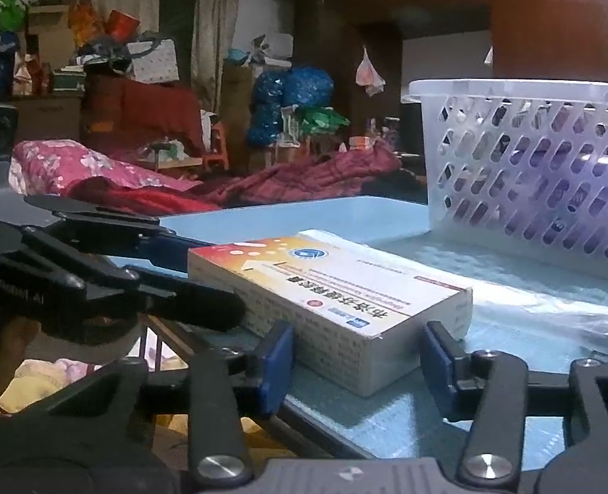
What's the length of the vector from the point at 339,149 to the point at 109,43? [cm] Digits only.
185.9
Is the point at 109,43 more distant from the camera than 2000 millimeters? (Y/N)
Y
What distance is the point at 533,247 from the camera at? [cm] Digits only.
30.2
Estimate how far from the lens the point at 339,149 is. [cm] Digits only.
332.8
